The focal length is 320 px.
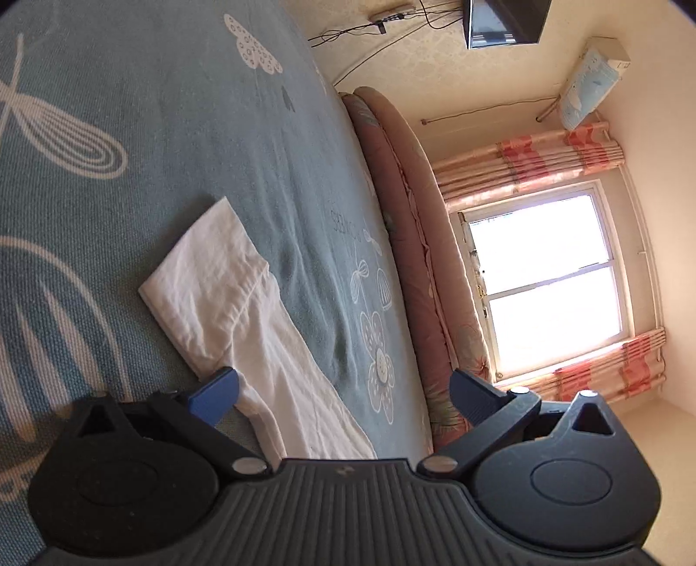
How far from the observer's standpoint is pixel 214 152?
7.41 inches

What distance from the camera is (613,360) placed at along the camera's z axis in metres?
1.918

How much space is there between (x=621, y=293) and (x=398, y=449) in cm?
281.6

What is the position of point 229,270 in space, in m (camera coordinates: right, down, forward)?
(-0.063, -0.013, 0.171)

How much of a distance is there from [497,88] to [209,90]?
230.5 cm

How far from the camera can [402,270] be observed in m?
0.914

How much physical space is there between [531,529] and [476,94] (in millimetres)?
2426

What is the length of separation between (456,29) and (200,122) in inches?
66.12

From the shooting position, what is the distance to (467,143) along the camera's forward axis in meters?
2.279

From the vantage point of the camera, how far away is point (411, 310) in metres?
0.903

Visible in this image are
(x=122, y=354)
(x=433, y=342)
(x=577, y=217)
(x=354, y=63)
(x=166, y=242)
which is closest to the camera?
(x=122, y=354)

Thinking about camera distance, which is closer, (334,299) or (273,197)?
(273,197)

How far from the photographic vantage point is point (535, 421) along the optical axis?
2.97 inches

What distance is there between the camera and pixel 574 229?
222.1cm

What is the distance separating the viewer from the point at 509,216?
7.835 feet

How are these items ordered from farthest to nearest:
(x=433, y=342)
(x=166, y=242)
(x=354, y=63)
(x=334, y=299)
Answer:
(x=354, y=63), (x=433, y=342), (x=334, y=299), (x=166, y=242)

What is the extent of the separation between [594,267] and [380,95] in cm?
235.4

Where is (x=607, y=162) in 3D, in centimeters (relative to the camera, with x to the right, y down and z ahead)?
(218.1, -109.6, 186.6)

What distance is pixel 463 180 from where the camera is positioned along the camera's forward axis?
219.9 centimetres

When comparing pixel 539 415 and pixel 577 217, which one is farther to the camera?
pixel 577 217

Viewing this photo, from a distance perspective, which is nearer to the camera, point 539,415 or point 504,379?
point 539,415

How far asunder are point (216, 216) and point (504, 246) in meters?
2.645

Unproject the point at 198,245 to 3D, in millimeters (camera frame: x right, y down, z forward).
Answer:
(-73, -24, 150)
